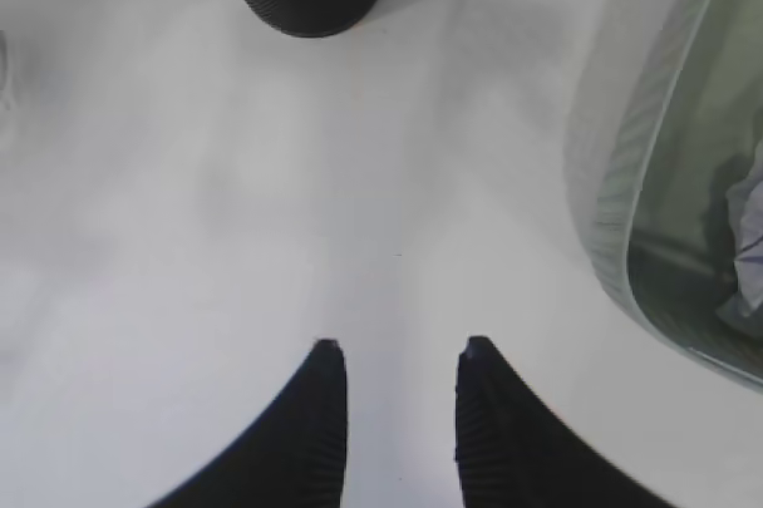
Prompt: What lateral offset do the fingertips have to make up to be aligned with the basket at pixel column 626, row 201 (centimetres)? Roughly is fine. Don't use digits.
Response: Nine centimetres right

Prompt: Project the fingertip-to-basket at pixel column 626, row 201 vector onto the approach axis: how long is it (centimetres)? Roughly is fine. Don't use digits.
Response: Eleven centimetres

